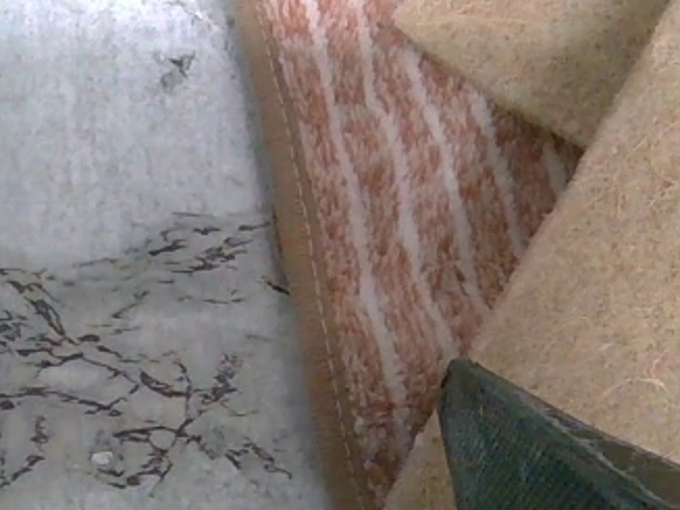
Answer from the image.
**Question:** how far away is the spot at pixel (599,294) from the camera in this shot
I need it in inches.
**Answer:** Close to 6.5 in.

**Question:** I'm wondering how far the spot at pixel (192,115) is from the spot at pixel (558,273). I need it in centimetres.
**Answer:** roughly 9.0 cm

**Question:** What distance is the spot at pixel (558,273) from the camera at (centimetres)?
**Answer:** Looks like 16.6 cm.

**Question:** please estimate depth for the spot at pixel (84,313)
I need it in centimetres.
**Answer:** About 17.6 cm.

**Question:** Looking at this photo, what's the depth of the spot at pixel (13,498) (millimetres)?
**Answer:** It's 161 mm away.

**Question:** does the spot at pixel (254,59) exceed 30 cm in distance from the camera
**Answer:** no

